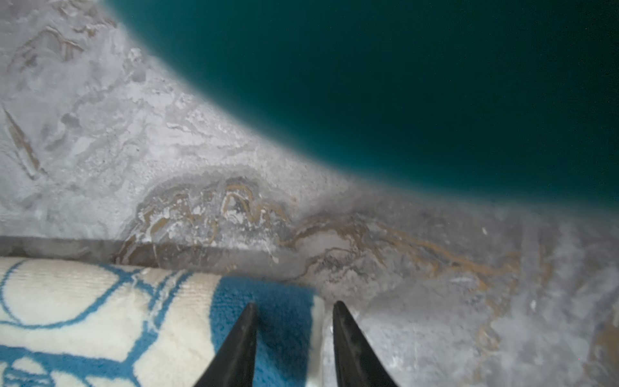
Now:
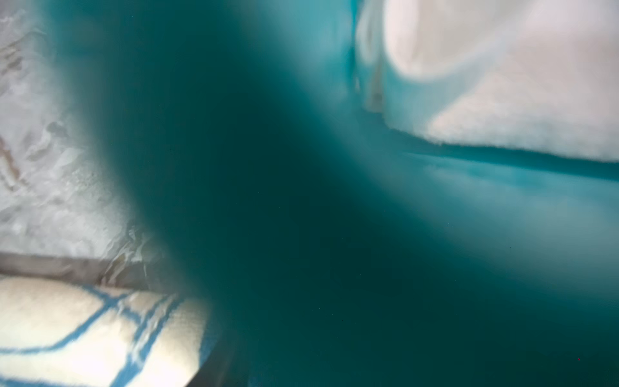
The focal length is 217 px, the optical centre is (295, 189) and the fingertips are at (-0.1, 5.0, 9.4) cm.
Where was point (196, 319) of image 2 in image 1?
[203, 289]
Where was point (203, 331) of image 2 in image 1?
[211, 300]
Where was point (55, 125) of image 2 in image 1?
[68, 116]
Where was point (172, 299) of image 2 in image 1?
[181, 273]
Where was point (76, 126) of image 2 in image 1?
[87, 116]
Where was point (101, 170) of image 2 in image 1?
[110, 157]
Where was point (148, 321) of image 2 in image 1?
[160, 291]
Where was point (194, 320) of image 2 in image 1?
[202, 290]
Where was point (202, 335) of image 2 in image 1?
[211, 303]
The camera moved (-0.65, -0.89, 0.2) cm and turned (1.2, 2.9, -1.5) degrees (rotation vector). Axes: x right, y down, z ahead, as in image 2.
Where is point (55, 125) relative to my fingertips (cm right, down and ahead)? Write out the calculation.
Same point in image 1: (68, 116)
Lens distortion: small
Without the rotation = (68, 116) rotated by (-1.2, -2.9, 1.5) degrees = (48, 111)
Parallax in y = 111 - 125 = -14 px
Pixels from centre = 111 - 189 = -78 px
Depth = (focal length * move down - pixels from centre * move ahead) / parallax = (217 * (-0.89) - (-78) * 0.2) / (-14) = (-193.13 - (-15.6)) / (-14) = -177.53 / (-14) = 12.7 cm
Right of the camera ~ -14.1 cm
Down from the camera ~ -3.5 cm
Offset = (right, down, depth) - fingertips = (-14.1, -3.5, 12.7) - (-0.1, 5.0, 9.4) = (-14.0, -8.5, 3.3) cm
Between the fingers? no
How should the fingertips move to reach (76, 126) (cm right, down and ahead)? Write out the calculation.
Same point in image 1: (87, 116)
Lens distortion: small
Without the rotation = (87, 116) rotated by (-1.2, -2.9, 1.5) degrees = (69, 112)
Parallax in y = 112 - 126 = -14 px
Pixels from centre = 112 - 189 = -77 px
Depth = (focal length * move down - pixels from centre * move ahead) / parallax = (217 * (-0.89) - (-77) * 0.2) / (-14) = (-193.13 - (-15.4)) / (-14) = -177.73 / (-14) = 12.7 cm
Right of the camera ~ -12.8 cm
Down from the camera ~ -3.5 cm
Offset = (right, down, depth) - fingertips = (-12.8, -3.5, 12.7) - (-0.1, 5.0, 9.4) = (-12.7, -8.5, 3.3) cm
Between the fingers? no
